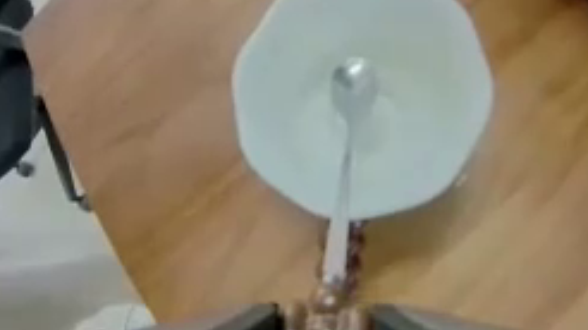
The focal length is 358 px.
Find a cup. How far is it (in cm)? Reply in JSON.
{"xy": [268, 104], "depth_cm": 15.0}
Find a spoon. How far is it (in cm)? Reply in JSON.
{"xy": [354, 87], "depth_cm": 14.6}
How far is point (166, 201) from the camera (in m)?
0.24
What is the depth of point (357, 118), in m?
0.15
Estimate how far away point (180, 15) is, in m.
0.26
